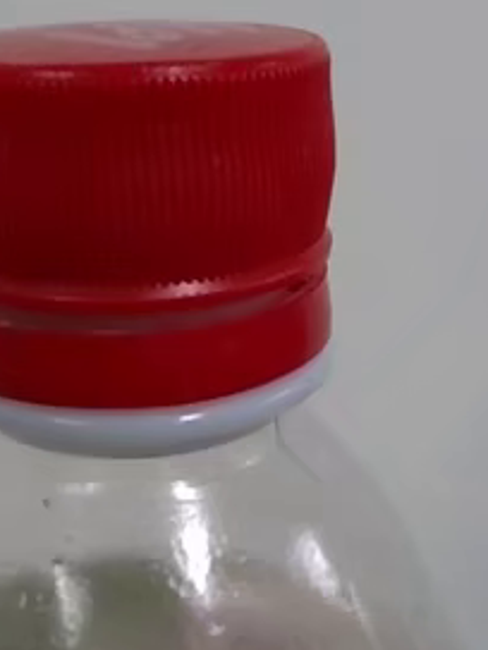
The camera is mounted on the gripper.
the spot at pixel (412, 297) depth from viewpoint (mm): 304
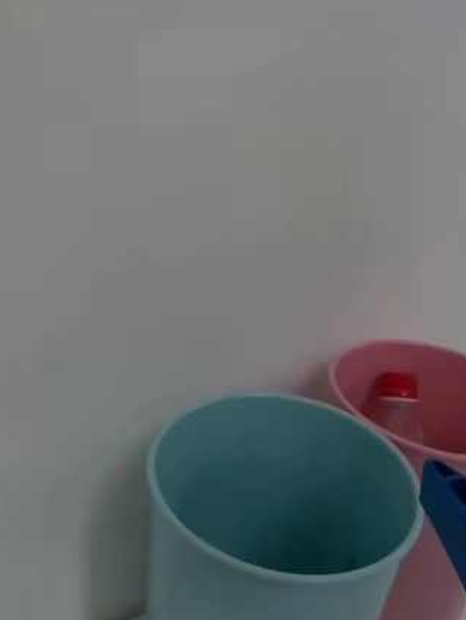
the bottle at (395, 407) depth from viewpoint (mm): 499
